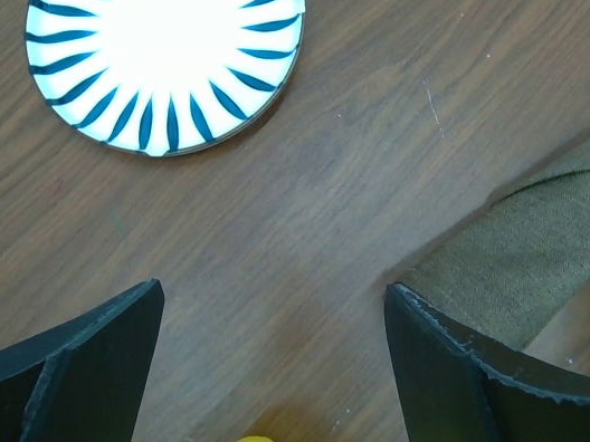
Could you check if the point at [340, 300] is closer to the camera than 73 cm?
yes
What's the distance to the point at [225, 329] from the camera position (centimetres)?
29.1 cm
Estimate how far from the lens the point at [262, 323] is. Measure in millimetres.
291 mm
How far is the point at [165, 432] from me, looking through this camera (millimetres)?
282 mm
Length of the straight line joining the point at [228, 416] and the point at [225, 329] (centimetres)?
5.6 cm
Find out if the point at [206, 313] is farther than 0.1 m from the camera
yes
